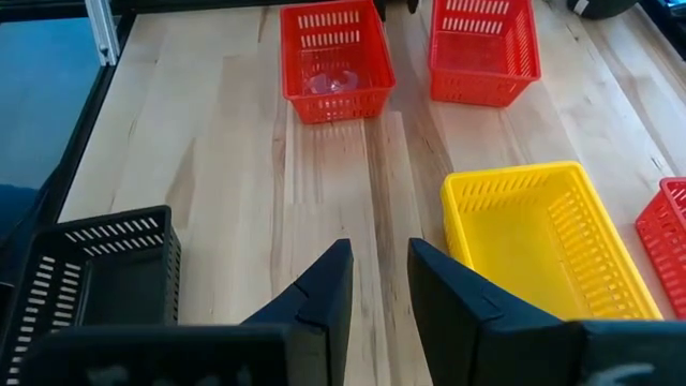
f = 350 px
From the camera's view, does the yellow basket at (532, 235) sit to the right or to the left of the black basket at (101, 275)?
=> right
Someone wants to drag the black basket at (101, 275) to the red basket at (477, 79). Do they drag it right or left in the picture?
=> right
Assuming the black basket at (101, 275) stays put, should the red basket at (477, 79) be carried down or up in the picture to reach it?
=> down
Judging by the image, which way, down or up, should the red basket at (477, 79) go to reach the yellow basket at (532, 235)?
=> down
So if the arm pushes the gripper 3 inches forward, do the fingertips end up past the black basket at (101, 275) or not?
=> no
